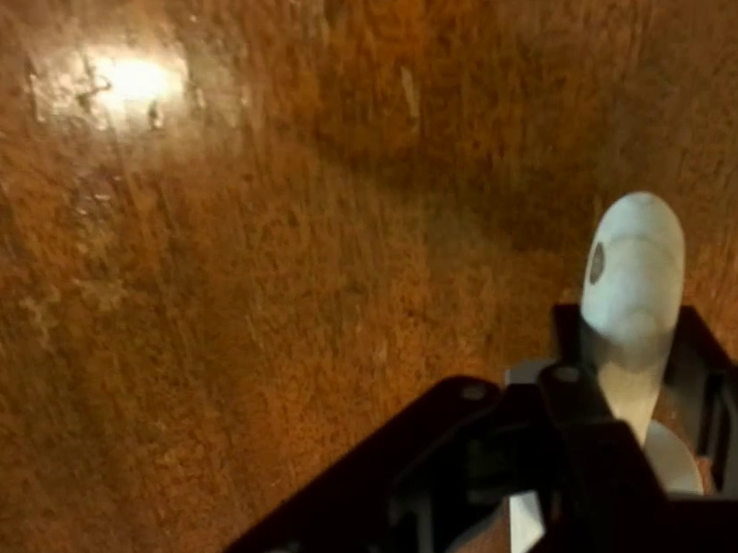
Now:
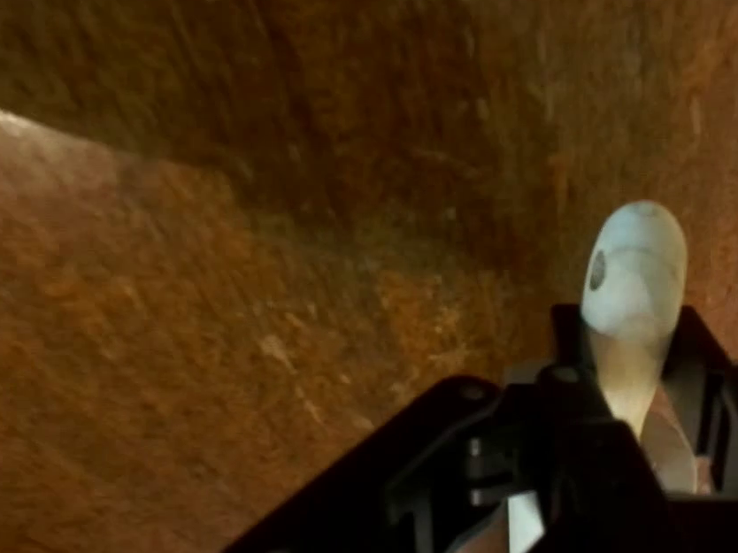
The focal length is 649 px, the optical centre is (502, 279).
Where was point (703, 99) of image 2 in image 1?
[418, 77]
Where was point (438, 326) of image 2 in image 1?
[83, 244]
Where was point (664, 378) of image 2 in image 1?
on the gripper
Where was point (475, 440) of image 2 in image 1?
on the gripper
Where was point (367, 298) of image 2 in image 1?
out of view
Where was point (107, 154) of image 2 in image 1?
out of view
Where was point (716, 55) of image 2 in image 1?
[428, 27]
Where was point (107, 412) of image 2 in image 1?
out of view
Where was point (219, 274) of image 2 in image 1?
out of view
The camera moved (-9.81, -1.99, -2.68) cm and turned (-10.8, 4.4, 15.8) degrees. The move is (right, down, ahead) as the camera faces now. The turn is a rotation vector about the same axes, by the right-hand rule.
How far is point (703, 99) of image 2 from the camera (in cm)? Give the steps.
Same point in image 1: (418, 77)
Lens distortion: small
Corrected for the turn = (418, 77) rotated by (10.8, -4.4, -15.8) degrees = (283, -29)
Shift in x = 283 - 703 = -420 px
Pixels from centre = 283 - 502 = -219 px
Depth = (focal length * move right - pixels from centre * move ahead) / shift = (649 * (-9.81) - (-219) * (-2.68)) / (-420) = (-6366.69 - 586.92) / (-420) = -6953.61 / (-420) = 16.6 cm
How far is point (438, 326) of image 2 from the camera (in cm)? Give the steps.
Same point in image 1: (83, 244)
Lens distortion: small
Corrected for the turn = (83, 244) rotated by (10.8, -4.4, -15.8) degrees = (-7, 247)
Shift in x = -7 - 438 = -445 px
Pixels from centre = -7 - 502 = -509 px
Depth = (focal length * move right - pixels from centre * move ahead) / shift = (649 * (-9.81) - (-509) * (-2.68)) / (-445) = (-6366.69 - 1364.12) / (-445) = -7730.81 / (-445) = 17.4 cm
